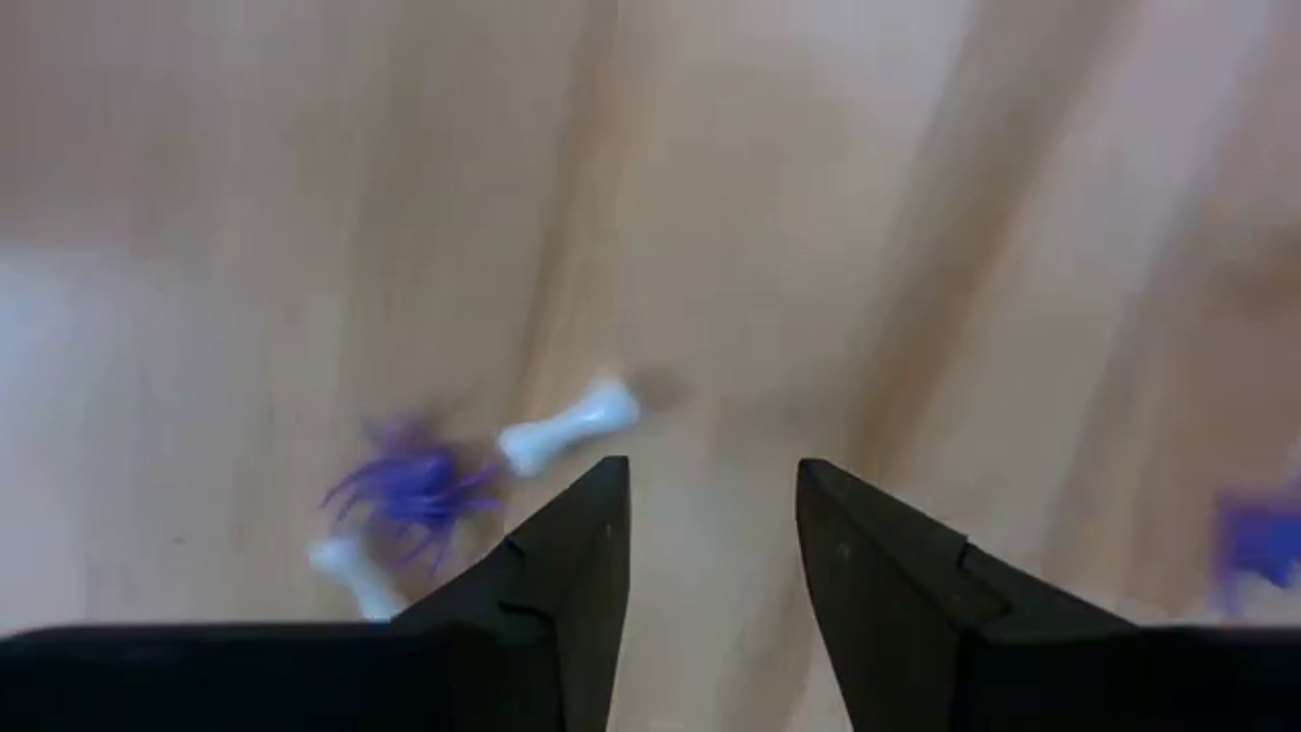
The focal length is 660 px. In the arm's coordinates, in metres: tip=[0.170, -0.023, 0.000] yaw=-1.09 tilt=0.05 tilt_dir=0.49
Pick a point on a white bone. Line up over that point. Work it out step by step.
White bone: pixel (570, 423)
Where the gripper would land: (711, 455)
Gap right in the picture ≈ -0.026 m
Gap up in the picture ≈ 0.007 m
Picture right, in the arm's axes = (cos(yaw), sin(yaw)) = (cos(-1.09), sin(-1.09)) = (0.462, -0.887)
Picture up, in the arm's axes = (-sin(yaw), cos(yaw)) = (0.887, 0.462)
Move = gap right * picture right + gap up * picture up = -0.026 * (0.462, -0.887) + 0.007 * (0.887, 0.462) = (-0.006, 0.026) m
New position = tip + move = (0.170, -0.023) + (-0.006, 0.026) = (0.164, 0.003) m
Length of the move = sqrt((-0.006)^2 + 0.026^2) = 0.027 m
Lined up before the move (within 0.02 m)? 0.027 >= 0.02, so no
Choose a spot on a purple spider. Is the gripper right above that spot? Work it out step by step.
Purple spider: pixel (411, 486)
Where the gripper would land: (711, 455)
Gap right in the picture ≈ -0.056 m
Gap up in the picture ≈ -0.007 m
Picture right, in the arm's axes = (cos(yaw), sin(yaw)) = (cos(-1.09), sin(-1.09)) = (0.462, -0.887)
Picture up, in the arm's axes = (-sin(yaw), cos(yaw)) = (0.887, 0.462)
Move = gap right * picture right + gap up * picture up = -0.056 * (0.462, -0.887) + (-0.007) * (0.887, 0.462) = (-0.032, 0.046) m
New position = tip + move = (0.170, -0.023) + (-0.032, 0.046) = (0.138, 0.023) m
Length of the move = sqrt((-0.032)^2 + 0.046^2) = 0.056 m
Lined up (within 0.02 m)? 0.056 >= 0.02, so no
